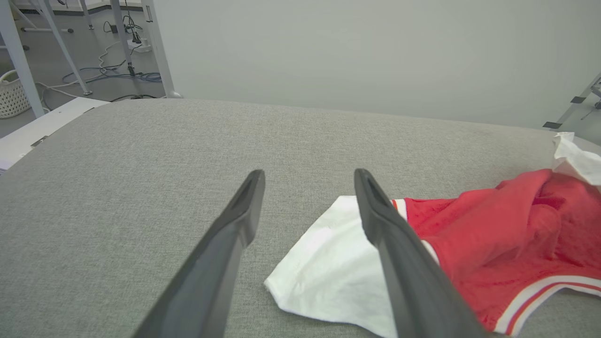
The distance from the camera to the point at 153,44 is 562 millimeters.
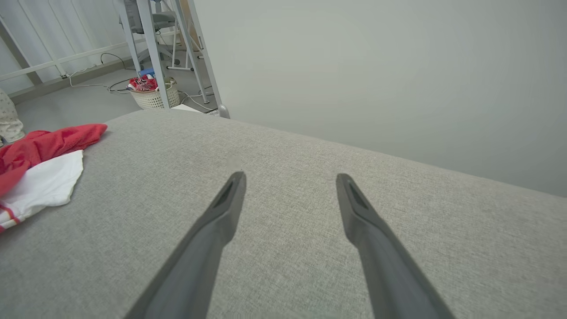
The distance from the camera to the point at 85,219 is 220 millimeters.
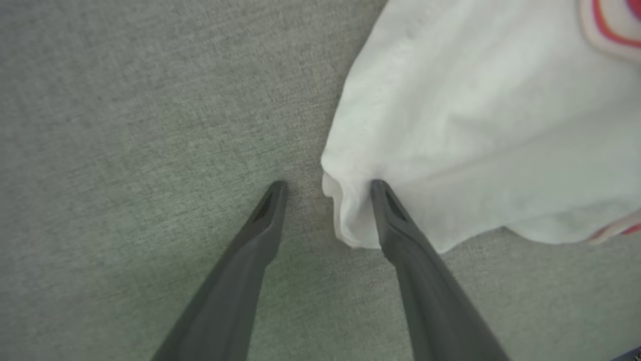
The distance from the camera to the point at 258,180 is 85 millimeters.
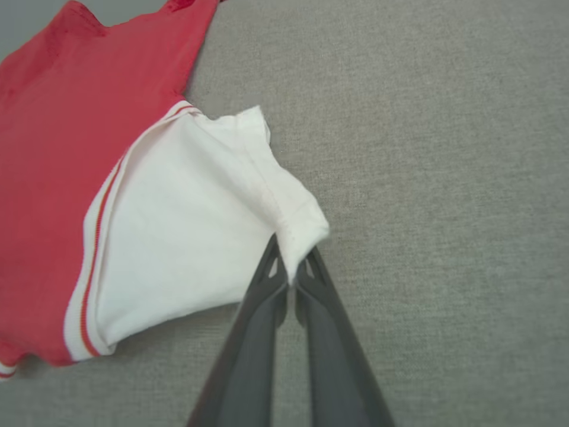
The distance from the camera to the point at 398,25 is 206 millimeters.
